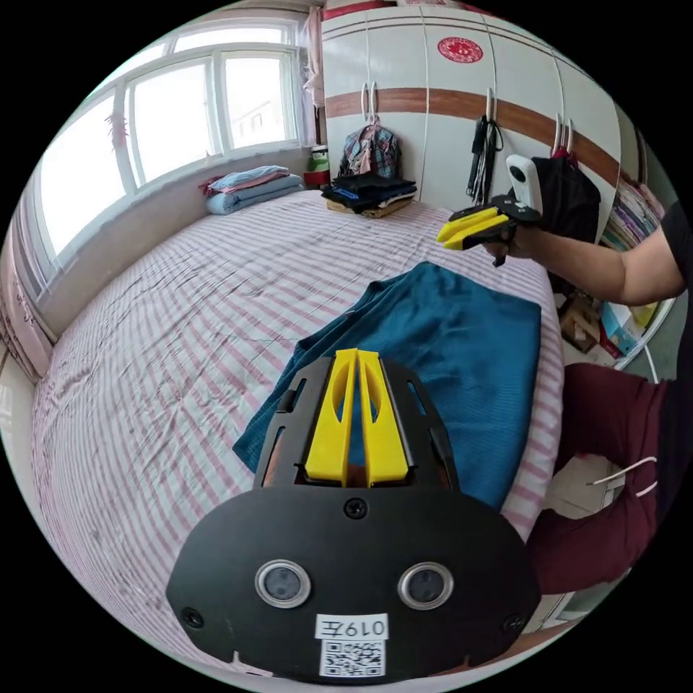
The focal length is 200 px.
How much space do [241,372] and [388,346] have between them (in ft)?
0.882

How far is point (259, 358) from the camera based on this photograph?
355 millimetres

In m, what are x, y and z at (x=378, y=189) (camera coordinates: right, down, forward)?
(0.116, -0.674, 0.681)

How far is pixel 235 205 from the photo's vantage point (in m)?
1.057

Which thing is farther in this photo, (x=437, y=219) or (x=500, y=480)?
(x=437, y=219)

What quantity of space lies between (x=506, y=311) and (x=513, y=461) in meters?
0.329

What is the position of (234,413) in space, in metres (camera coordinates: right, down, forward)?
(-0.194, 0.104, 0.298)

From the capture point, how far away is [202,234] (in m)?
0.875

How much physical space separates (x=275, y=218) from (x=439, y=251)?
801mm

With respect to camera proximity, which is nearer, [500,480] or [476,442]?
[500,480]

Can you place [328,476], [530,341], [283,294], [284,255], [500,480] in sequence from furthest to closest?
1. [284,255]
2. [283,294]
3. [530,341]
4. [500,480]
5. [328,476]

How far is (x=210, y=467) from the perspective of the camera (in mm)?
240

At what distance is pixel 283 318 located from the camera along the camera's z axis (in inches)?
16.28

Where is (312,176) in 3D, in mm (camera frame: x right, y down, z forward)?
(-443, -2011, 1791)

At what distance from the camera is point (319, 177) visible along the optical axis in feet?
5.813

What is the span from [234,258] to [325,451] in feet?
2.545

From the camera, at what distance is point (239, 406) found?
308 millimetres

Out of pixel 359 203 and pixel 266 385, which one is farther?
pixel 359 203

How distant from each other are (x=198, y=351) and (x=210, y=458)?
0.248 metres

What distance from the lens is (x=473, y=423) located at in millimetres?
251

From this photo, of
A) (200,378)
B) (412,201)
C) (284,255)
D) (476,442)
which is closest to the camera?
(476,442)

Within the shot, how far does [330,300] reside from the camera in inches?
17.54

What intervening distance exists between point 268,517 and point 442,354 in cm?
34.5
